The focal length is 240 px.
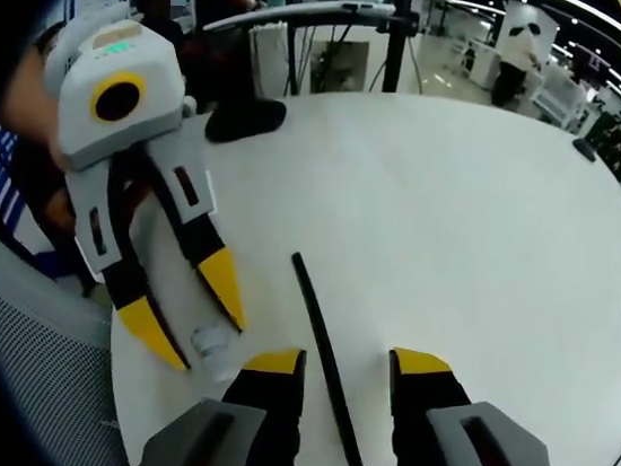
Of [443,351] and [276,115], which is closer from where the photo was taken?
[443,351]

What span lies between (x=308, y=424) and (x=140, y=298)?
0.115 meters

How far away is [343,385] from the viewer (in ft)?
0.378

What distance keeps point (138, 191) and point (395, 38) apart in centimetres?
49.1

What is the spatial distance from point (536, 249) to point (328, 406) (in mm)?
231

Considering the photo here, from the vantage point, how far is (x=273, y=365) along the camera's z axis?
0.292 feet

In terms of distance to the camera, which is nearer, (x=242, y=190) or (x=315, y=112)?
(x=242, y=190)

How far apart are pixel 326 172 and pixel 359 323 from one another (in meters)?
0.137

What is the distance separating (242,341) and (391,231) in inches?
5.15

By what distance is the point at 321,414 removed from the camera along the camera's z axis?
0.106m

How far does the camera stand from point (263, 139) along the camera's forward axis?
251 mm

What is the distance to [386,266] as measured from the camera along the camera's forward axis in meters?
0.157

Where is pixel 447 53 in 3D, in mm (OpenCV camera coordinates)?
(2434, -3419, 2960)

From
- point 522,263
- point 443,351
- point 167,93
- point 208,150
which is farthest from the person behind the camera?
point 208,150

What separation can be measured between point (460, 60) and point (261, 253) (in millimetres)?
4629

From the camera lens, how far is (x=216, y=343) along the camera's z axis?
124 millimetres

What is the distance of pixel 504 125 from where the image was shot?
0.299 m

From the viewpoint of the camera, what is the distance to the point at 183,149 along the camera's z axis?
12.4cm

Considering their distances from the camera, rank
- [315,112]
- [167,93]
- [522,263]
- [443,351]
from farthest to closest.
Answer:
[315,112], [522,263], [443,351], [167,93]

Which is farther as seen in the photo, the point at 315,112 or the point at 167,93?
the point at 315,112

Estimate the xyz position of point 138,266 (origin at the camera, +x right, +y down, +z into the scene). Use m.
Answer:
(-0.099, 0.019, 0.109)

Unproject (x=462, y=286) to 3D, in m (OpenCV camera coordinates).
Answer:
(0.108, 0.039, 0.144)

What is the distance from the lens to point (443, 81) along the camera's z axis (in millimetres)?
2452
